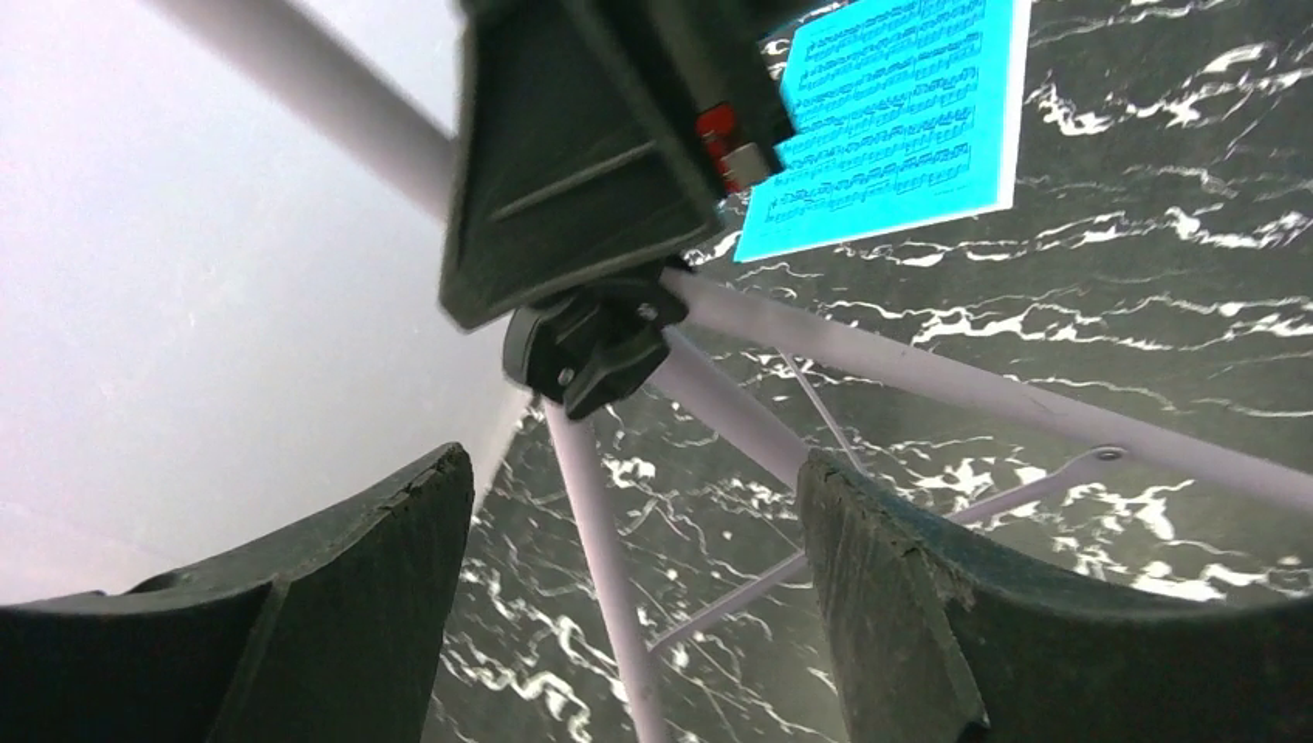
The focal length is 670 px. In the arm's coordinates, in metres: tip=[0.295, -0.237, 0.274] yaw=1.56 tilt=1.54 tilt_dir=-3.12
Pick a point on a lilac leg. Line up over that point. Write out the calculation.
Lilac leg: pixel (572, 434)
Spot straight below the gripper: (973, 682)
Error right in the picture ≈ -0.042 m
Error up in the picture ≈ 0.035 m
Picture right, in the arm's axes = (cos(yaw), sin(yaw)) = (cos(1.56), sin(1.56)) = (0.011, 1.000)
Picture up, in the arm's axes = (-sin(yaw), cos(yaw)) = (-1.000, 0.011)
Move = error right · picture right + error up · picture up = -0.042 · (0.011, 1.000) + 0.035 · (-1.000, 0.011) = (-0.035, -0.042) m
Goal = tip + move = (0.295, -0.237) + (-0.035, -0.042) = (0.260, -0.279) m
Distance to move = √((-0.035)² + (-0.042)²) = 0.055 m
Lined up before the move (within 0.02 m)? 0.055 ≥ 0.02, so no
